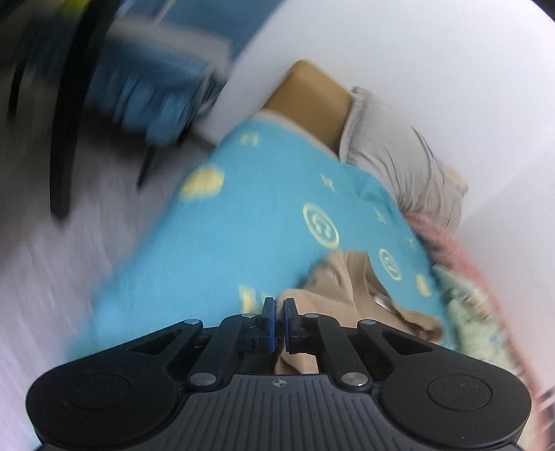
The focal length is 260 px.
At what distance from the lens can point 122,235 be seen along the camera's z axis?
0.590 m

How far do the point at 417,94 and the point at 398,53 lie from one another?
177 mm

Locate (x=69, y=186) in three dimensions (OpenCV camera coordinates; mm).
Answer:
(-474, -120, 430)

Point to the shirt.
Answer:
(343, 281)

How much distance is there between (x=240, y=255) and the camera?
0.875 feet

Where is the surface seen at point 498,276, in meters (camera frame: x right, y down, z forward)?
(0.974, 0.162, 0.833)

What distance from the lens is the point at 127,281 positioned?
20.4cm

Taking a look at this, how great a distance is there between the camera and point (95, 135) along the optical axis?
2.256ft

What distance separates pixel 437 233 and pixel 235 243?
77.6 centimetres

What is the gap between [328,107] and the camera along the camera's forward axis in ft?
2.374

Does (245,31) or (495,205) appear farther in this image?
(495,205)

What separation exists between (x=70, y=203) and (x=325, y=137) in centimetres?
77.9

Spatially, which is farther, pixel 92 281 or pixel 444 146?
pixel 444 146

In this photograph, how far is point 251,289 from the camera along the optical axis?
0.802 ft

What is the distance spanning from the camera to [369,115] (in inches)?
28.00

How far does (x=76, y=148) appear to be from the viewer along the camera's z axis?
61.1 centimetres

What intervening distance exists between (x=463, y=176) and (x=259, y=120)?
38.84 inches
